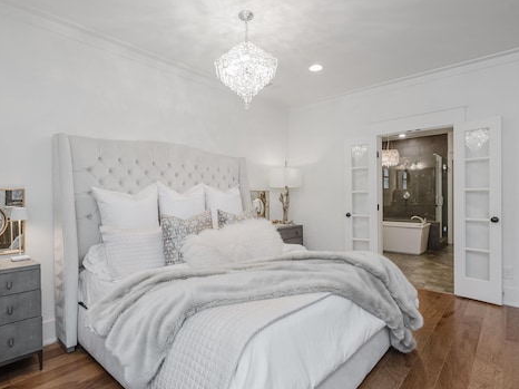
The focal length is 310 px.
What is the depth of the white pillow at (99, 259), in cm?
246.9
